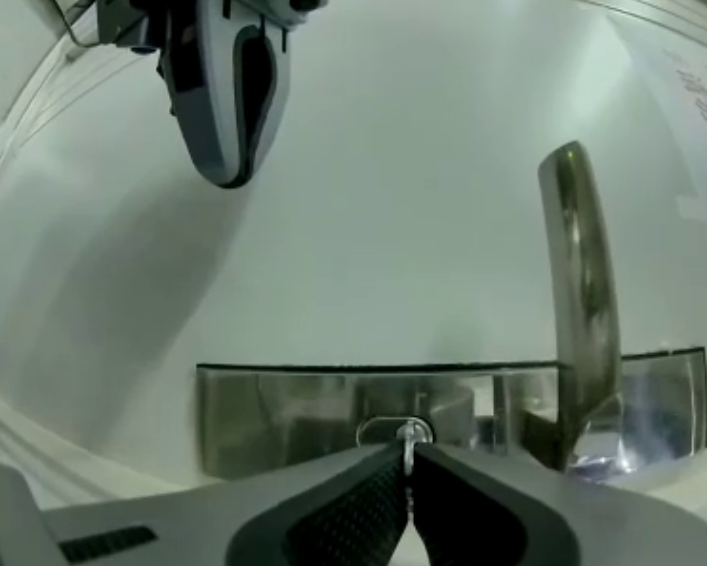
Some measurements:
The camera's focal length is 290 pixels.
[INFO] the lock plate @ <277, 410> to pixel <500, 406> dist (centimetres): 12
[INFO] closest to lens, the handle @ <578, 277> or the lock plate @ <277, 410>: handle
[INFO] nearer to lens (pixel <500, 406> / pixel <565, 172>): pixel <565, 172>
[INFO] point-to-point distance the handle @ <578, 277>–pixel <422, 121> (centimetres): 16
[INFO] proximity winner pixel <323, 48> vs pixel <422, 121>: pixel <422, 121>
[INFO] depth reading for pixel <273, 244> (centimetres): 19
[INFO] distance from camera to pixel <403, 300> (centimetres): 16
